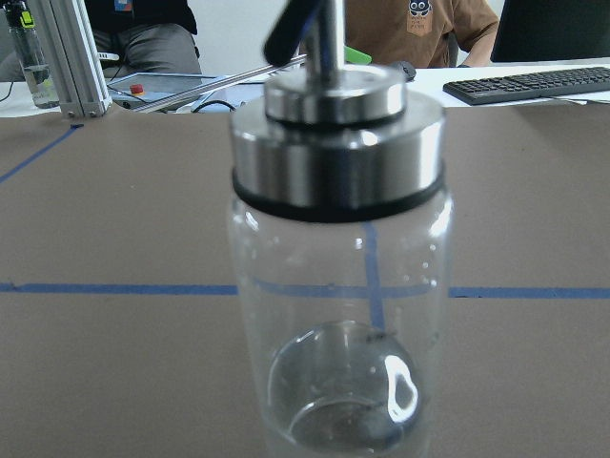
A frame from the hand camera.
Question: Depth to the table @ (515, 172), please.
Answer: Approximately 445 millimetres.

Question: Depth to the spot at (115, 229), please.
Answer: Approximately 383 millimetres.

Question: Depth to the spot at (574, 407), please.
Answer: Approximately 218 millimetres.

Question: Depth to the spot at (17, 222), please.
Answer: Approximately 401 millimetres.

Question: Depth to the spot at (274, 158), please.
Answer: Approximately 90 millimetres.

Question: Depth to the spot at (314, 404), please.
Answer: Approximately 169 millimetres.

Question: Tell me which of the spot at (509, 429) and the spot at (188, 282) sits nearer to the lens.
Answer: The spot at (509, 429).

Question: Roughly how far is the spot at (188, 282) from the spot at (314, 404) in the actual scene?
Answer: Approximately 173 millimetres.

